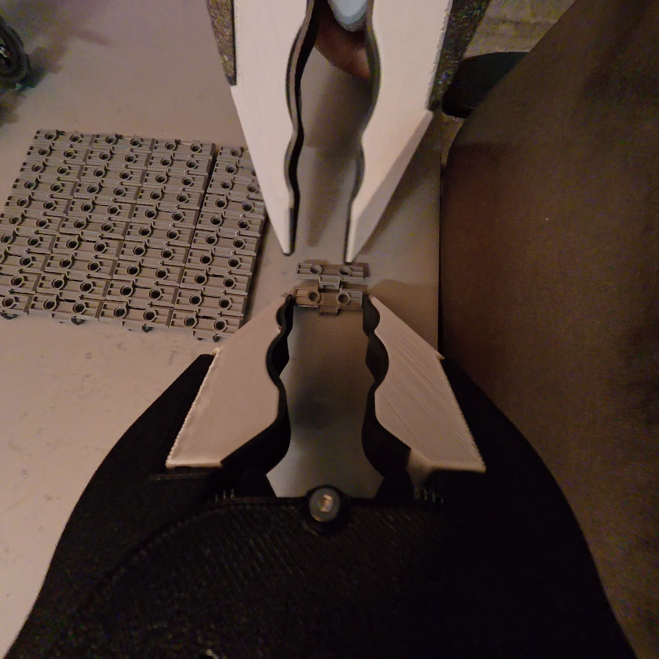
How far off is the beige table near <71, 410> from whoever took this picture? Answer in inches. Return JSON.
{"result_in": 5.6}
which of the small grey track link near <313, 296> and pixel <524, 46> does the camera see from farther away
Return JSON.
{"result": "pixel <524, 46>"}
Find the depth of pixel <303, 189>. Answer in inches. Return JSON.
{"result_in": 6.9}
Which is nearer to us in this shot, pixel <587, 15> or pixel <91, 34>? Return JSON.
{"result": "pixel <587, 15>"}
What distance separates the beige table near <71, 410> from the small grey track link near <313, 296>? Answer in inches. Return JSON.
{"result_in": 5.5}
